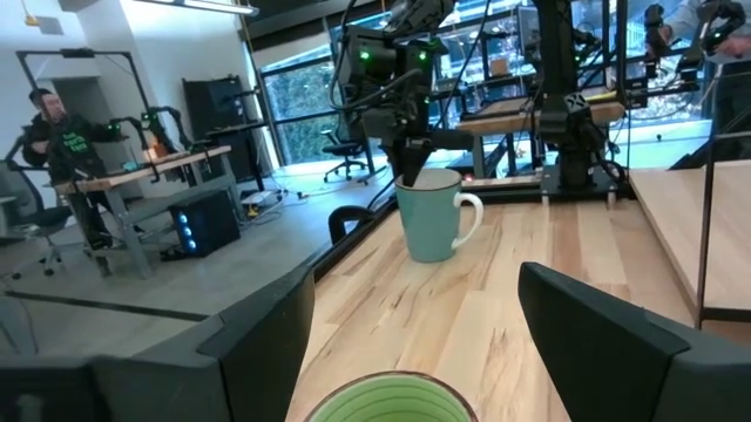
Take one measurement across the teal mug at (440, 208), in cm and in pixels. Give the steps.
Real size: about 13.3 cm
Opposite edges: (432, 169), (451, 256)
Apparent size = sqrt((451 - 432)^2 + (256 - 169)^2) = 89 px
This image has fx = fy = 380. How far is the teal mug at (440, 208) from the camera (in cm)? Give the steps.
Depth = focal length * real size / apparent size = 380 * 13.3 / 89 = 56.8 cm
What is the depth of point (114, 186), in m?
3.020
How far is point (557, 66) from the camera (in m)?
0.613
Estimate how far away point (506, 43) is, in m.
3.626
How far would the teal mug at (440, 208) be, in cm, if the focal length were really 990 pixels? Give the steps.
Depth = focal length * real size / apparent size = 990 * 13.3 / 89 = 147.9 cm
